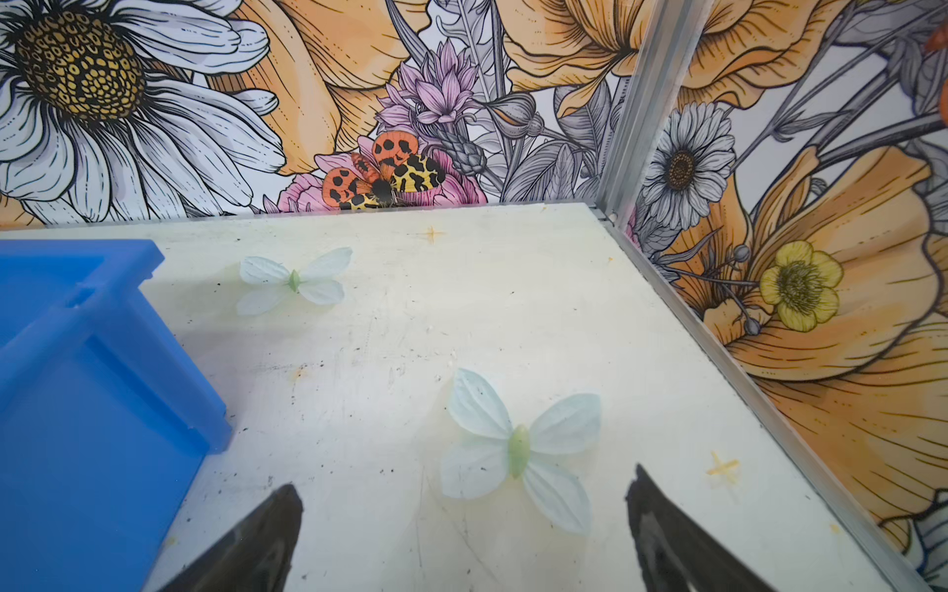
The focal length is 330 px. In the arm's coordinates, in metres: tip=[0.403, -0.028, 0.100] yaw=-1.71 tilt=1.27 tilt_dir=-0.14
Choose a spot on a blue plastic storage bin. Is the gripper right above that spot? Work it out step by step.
Blue plastic storage bin: pixel (113, 422)
Where the gripper would land: (458, 573)
Error right in the picture ≈ -0.146 m
Error up in the picture ≈ 0.038 m
Picture right, in the arm's axes = (cos(yaw), sin(yaw)) = (cos(-1.71), sin(-1.71)) = (-0.139, -0.990)
Picture up, in the arm's axes = (-sin(yaw), cos(yaw)) = (0.990, -0.139)
Move = error right * picture right + error up * picture up = -0.146 * (-0.139, -0.990) + 0.038 * (0.990, -0.139) = (0.058, 0.139) m
Goal = tip + move = (0.403, -0.028) + (0.058, 0.139) = (0.461, 0.111) m
Length of the move = sqrt(0.058^2 + 0.139^2) = 0.151 m
Lined up (within 0.02 m)? 0.151 >= 0.02, so no
